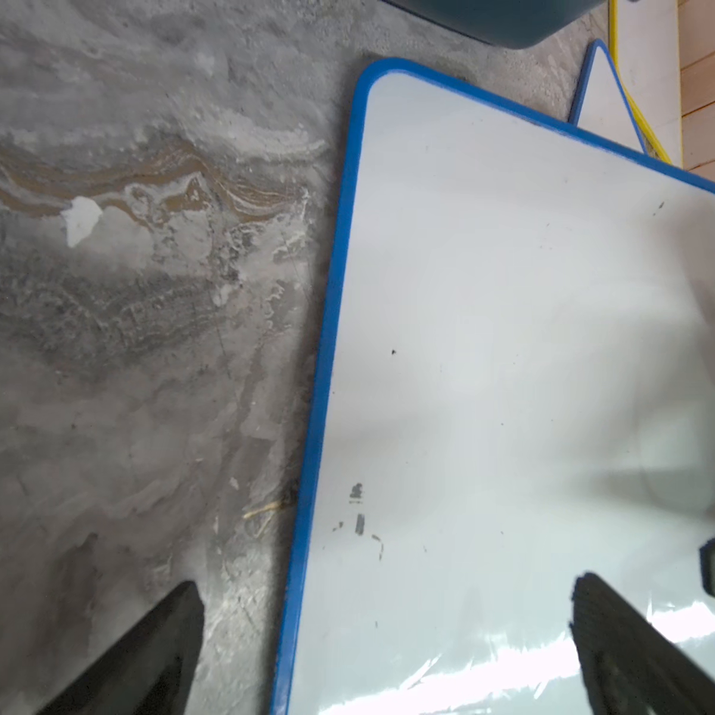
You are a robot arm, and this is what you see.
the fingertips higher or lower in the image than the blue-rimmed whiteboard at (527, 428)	Lower
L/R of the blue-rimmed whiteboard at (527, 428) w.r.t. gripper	Right
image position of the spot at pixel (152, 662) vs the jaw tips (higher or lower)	Lower
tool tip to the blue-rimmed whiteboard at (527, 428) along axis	0.075 m
